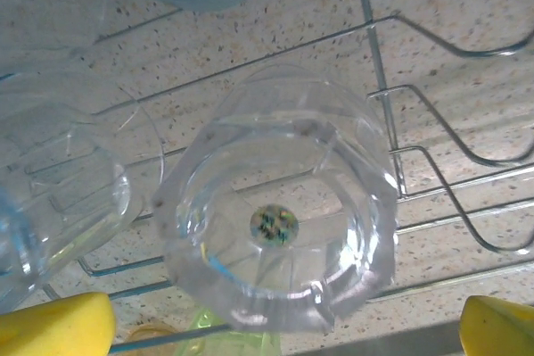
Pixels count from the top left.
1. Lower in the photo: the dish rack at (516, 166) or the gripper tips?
In the photo, the gripper tips appear lower than the dish rack at (516, 166).
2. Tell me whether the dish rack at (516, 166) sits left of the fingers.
no
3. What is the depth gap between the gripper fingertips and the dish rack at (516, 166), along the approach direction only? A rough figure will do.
Around 0.12 meters to go.
